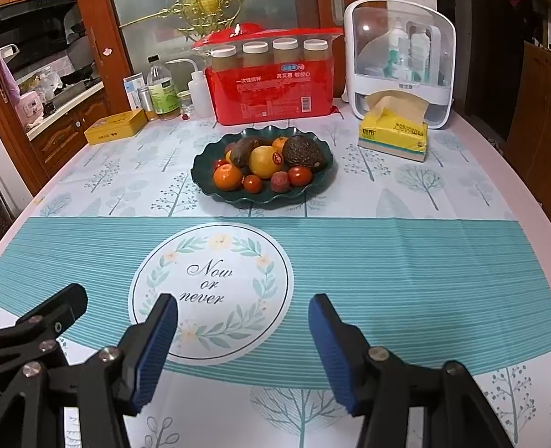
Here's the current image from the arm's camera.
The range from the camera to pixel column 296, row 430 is 7.7 in.
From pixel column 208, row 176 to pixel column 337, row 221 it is 9.0 in.
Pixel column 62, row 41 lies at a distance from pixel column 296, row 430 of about 111.0 in.
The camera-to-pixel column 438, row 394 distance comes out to 2.5 in.
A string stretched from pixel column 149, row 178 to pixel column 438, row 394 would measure 21.5 in.
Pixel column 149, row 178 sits 19.7 in from the camera.
